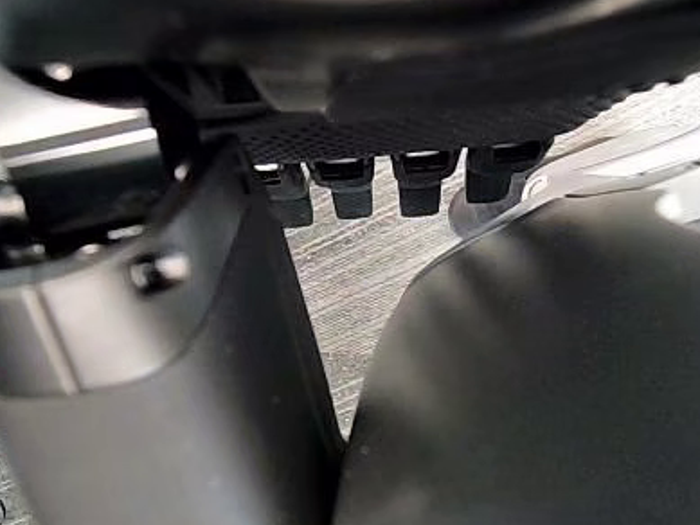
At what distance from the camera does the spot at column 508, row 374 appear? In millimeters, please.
76
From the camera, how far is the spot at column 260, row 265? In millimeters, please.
69
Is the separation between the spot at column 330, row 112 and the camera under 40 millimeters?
No
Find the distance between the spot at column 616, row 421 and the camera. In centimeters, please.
6
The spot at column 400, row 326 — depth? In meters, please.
0.10
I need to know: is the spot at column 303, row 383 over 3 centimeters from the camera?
Yes
